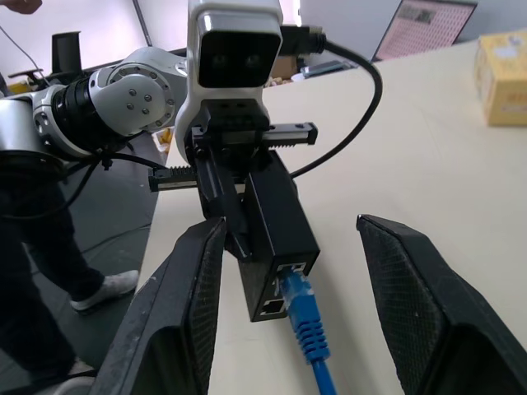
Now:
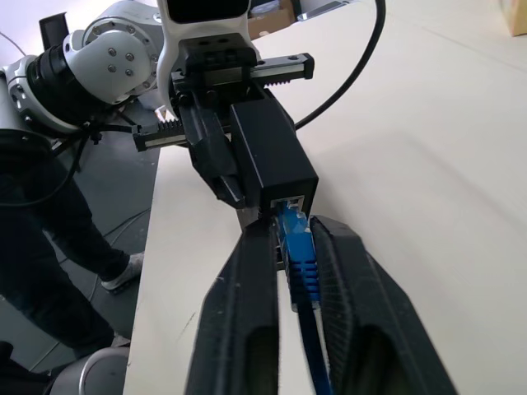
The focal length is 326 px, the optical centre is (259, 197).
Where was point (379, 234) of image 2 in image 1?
[359, 293]
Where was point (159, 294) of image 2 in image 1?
hidden
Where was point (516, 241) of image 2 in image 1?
hidden
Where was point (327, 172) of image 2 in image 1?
[316, 228]
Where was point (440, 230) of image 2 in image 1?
hidden
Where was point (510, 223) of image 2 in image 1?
hidden
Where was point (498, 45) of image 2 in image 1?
[475, 131]
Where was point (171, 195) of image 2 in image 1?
[168, 230]
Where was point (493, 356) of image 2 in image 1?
out of view
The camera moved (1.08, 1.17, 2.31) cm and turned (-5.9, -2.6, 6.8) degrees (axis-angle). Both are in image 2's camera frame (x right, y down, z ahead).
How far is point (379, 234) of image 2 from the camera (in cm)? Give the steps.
Same point in image 1: (359, 293)
Lens distortion: small
Corrected for the turn = (359, 293) rotated by (5.9, 2.6, -6.8) degrees = (382, 246)
Disparity in y = 246 - 234 = 12 px
Pixels from centre = 246 - 197 = 49 px
Depth = (focal length · move down - pixels from centre · move ahead) / disparity = (326 · 1.17 - 49 · 2.31) / 12 = (381.42 - 113.19) / 12 = 268.23 / 12 = 22.4 cm
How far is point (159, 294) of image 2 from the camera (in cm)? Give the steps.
Same point in image 1: hidden, so can't triangulate
Depth ≈ 25.0 cm
